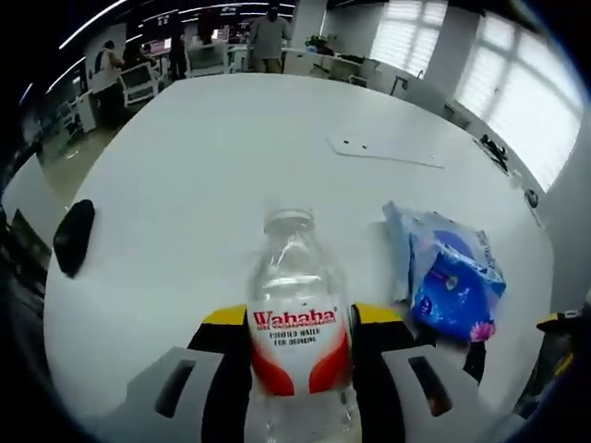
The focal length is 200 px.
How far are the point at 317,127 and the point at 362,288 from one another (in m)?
0.29

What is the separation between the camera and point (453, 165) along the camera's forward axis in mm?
393

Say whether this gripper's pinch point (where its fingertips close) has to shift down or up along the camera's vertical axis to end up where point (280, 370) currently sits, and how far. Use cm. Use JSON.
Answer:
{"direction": "down", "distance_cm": 1.8}

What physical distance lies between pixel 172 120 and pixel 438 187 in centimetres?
53.9

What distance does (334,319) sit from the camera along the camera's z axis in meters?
0.08

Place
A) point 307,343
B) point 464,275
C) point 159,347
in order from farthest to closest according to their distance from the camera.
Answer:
point 464,275 > point 159,347 > point 307,343

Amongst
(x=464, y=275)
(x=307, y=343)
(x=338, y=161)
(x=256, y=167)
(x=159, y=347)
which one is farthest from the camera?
(x=338, y=161)

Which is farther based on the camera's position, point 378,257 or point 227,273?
point 378,257

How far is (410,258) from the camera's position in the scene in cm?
15.6

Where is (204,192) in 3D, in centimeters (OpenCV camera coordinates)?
(-10.9, -3.1, 19.7)

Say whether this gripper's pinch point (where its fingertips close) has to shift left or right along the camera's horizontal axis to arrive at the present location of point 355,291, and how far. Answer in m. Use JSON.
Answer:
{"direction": "right", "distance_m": 0.049}

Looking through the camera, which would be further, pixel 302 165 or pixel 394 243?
pixel 302 165

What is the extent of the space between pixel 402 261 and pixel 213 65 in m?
2.30

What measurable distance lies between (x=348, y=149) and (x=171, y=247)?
284 mm

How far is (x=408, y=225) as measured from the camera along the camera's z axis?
0.20 m

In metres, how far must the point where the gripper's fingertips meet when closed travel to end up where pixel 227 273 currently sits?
0.07

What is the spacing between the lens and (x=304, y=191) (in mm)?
222

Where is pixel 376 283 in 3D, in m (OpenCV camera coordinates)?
(0.069, 0.059, 0.166)

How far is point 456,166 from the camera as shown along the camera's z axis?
39.8cm

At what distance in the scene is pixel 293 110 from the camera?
369mm

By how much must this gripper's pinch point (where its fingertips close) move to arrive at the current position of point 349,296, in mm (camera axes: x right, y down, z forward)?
(43, 15, 31)

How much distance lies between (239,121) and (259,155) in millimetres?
121

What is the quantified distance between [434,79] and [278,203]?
10.903 feet

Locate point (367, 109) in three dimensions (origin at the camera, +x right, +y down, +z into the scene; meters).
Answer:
(0.189, -0.322, 0.479)

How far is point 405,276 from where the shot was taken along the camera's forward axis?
0.15m

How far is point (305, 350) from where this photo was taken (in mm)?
72

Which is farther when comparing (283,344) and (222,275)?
(222,275)
